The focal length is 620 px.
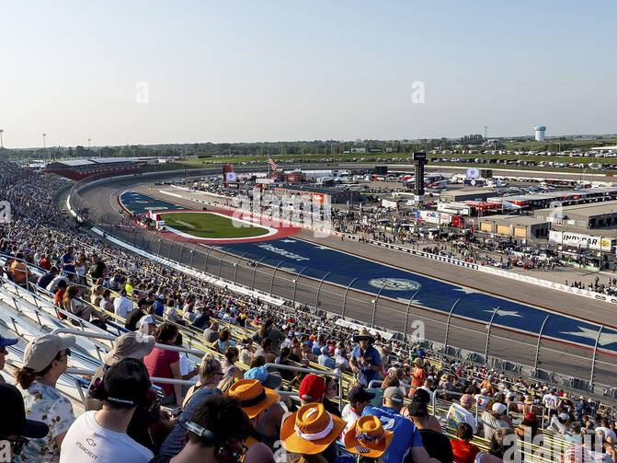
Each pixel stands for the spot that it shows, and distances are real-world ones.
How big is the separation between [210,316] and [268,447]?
11930 millimetres

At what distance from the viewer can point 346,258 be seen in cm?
4174

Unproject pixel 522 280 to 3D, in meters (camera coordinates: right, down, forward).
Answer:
(11.70, 2.72, 34.32)

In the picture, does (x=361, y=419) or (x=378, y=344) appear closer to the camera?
(x=361, y=419)

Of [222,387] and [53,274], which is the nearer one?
[222,387]

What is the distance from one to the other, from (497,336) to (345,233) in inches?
999

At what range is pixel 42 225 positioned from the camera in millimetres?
39988

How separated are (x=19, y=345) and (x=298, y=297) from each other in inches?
826

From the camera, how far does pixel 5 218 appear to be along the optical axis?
98.8 ft

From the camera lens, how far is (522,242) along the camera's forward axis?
43270 mm

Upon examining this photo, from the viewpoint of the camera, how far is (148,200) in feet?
256

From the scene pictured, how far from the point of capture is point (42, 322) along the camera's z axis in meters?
8.46

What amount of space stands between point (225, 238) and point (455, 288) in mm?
21418

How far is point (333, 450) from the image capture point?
4.10m

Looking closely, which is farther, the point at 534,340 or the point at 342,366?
the point at 534,340

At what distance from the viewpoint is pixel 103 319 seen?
9910 mm

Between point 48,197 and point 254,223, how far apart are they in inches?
1048

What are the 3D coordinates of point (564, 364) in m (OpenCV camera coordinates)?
(9.03, 4.76, 22.15)

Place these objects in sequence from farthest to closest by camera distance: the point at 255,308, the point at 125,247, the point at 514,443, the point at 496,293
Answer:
the point at 125,247
the point at 496,293
the point at 255,308
the point at 514,443

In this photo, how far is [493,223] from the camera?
46693 mm

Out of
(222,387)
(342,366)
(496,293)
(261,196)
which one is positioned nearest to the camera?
(222,387)

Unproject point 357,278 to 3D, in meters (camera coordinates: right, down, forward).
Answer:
(2.79, 2.76, 35.92)

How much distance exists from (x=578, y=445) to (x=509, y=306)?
21.8 meters
